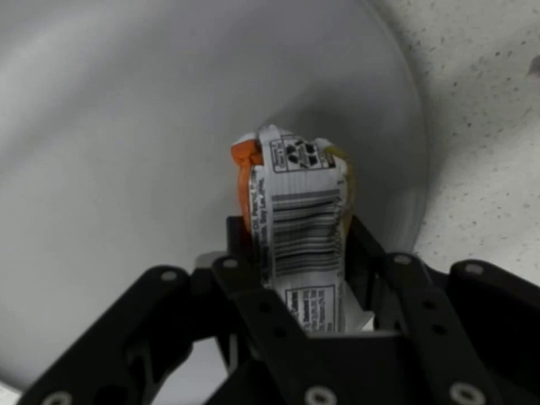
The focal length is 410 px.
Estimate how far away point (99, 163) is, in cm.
19.9
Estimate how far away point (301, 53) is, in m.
0.19
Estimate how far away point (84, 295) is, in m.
0.23
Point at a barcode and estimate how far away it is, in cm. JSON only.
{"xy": [307, 249], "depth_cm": 15.1}
